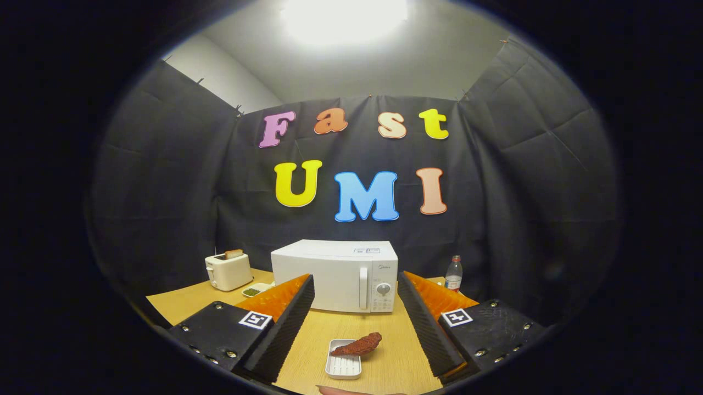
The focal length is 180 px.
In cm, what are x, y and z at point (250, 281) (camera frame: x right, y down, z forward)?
(-51.4, 42.4, 68.2)

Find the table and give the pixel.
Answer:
[384,362]

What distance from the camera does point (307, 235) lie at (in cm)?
94.6

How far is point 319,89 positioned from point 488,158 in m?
2.332

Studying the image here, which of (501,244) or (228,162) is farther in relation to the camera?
(228,162)

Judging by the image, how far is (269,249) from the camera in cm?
93.7

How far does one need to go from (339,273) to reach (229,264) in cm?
48.4

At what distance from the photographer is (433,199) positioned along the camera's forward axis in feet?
3.081

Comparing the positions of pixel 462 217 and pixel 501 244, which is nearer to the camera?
pixel 501 244

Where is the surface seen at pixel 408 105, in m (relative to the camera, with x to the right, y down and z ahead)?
(0.364, -0.809, 1.054)

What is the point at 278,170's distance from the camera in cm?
100.7

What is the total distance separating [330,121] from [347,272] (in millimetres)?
1032

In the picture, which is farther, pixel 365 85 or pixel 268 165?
pixel 365 85

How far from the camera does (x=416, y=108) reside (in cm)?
104.5

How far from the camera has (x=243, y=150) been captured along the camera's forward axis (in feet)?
3.404

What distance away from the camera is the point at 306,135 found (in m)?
1.041

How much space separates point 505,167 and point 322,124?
3.670ft

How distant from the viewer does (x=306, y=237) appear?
944 mm
